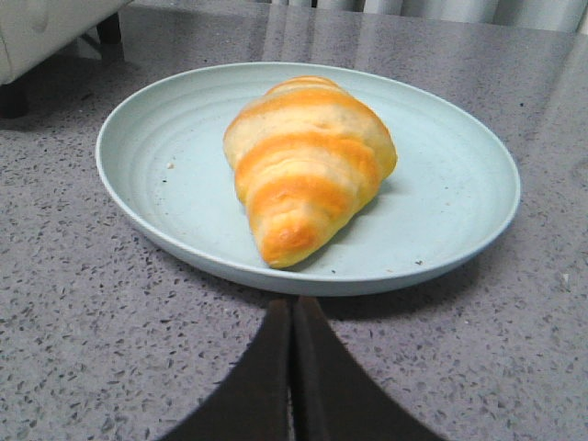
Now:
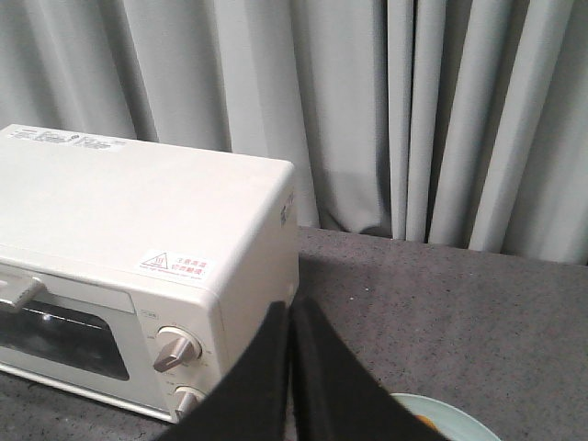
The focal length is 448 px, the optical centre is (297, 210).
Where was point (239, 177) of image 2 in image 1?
out of view
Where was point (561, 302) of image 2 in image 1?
[468, 41]
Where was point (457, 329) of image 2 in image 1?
[354, 54]
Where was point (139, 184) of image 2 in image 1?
out of view
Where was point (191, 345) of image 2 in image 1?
out of view
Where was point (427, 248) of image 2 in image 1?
[315, 9]
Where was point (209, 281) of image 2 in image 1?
out of view
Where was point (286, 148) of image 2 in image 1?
out of view
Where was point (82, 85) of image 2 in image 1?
out of view
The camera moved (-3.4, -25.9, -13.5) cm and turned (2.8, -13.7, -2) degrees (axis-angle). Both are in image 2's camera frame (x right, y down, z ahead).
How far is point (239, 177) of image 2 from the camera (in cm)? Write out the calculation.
In image 1: out of view, so can't triangulate
Depth by eye ≈ 44.2 cm
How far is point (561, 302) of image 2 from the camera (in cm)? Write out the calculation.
In image 1: (468, 41)
Lens distortion: small
Corrected for the turn = (468, 41) rotated by (-2.8, 13.7, 2) degrees = (608, 54)
Disparity in y = 54 - 302 = -248 px
Pixels from centre = 54 - 210 = -156 px
Depth = (focal length · move down - pixels from centre · move ahead) / disparity = (448 · (-25.9) - (-156) · (-13.5)) / (-248) = (-11603.2 - 2106) / (-248) = -13709.2 / (-248) = 55.3 cm
